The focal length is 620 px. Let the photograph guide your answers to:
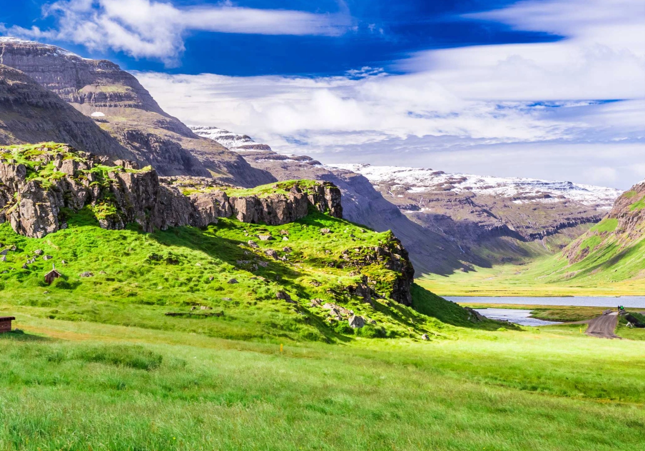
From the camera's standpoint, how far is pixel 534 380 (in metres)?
49.6

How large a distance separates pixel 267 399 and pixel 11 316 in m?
37.2

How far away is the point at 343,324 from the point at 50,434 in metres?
68.1

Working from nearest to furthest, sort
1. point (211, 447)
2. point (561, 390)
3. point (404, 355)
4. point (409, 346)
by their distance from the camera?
point (211, 447)
point (561, 390)
point (404, 355)
point (409, 346)

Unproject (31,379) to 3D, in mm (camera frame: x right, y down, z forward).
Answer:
(-10819, 5726, 22380)

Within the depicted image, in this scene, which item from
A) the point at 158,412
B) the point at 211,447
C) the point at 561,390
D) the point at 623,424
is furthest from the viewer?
the point at 561,390

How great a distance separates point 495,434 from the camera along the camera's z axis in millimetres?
20679

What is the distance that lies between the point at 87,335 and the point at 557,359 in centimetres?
4506

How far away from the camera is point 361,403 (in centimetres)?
2516

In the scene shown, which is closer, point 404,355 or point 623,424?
point 623,424

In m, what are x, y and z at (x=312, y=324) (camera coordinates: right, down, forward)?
(-1.50, 11.52, 74.83)

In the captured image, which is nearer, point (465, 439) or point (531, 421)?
point (465, 439)

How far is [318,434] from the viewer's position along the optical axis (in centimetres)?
1563

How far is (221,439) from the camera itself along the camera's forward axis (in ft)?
41.8

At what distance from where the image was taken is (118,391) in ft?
71.6

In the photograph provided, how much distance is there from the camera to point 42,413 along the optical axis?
519 inches

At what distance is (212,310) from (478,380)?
109 feet

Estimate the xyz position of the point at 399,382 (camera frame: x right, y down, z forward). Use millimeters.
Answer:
(4046, 8722, 36425)

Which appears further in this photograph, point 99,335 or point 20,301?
point 20,301

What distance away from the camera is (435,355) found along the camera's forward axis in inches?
2482

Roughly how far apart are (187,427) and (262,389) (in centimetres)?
1308

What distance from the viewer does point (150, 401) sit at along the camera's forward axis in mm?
18989

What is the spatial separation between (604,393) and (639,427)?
2026 cm
